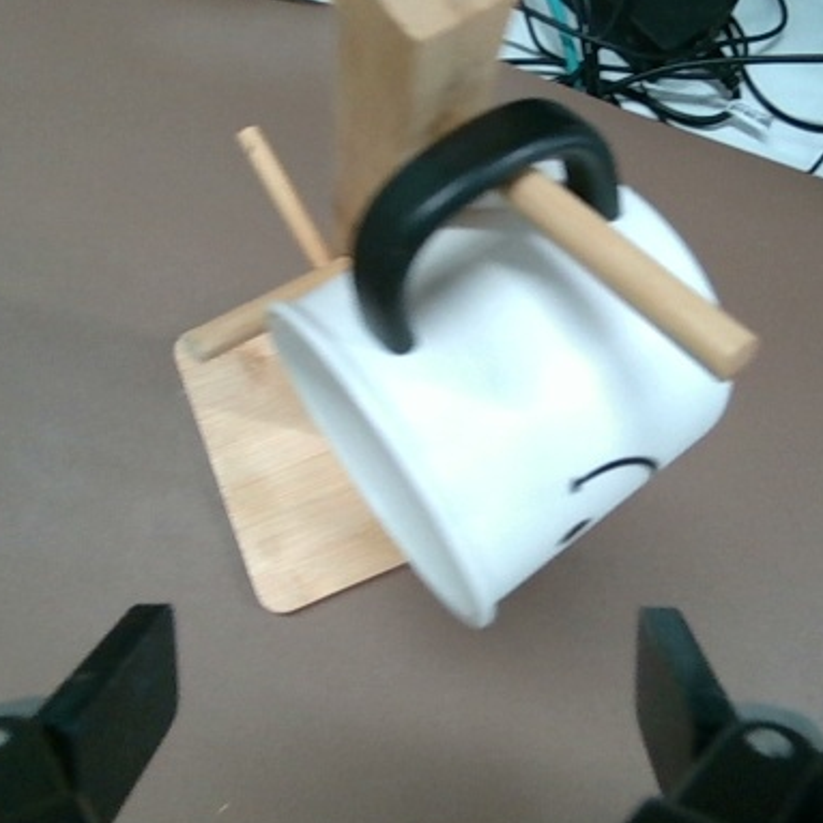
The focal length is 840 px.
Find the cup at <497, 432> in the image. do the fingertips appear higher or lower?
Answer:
Lower.
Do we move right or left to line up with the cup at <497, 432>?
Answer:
right
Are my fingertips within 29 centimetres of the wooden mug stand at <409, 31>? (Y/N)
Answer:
Y.
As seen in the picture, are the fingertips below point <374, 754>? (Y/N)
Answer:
N.
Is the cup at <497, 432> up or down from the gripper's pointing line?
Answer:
up
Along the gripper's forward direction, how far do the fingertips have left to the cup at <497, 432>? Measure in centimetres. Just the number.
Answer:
2.4
